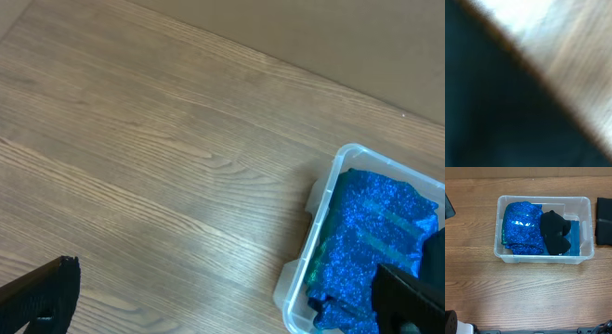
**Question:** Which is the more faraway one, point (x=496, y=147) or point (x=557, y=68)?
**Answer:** Point (x=496, y=147).

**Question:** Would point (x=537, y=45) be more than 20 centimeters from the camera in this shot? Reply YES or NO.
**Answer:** NO.

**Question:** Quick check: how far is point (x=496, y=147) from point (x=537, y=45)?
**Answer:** 6.3 centimeters.

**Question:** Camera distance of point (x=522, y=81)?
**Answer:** 14.1 centimeters.

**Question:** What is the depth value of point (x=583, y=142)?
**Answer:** 14.5 centimeters.

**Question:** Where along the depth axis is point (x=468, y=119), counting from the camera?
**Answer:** 15.5 centimeters.

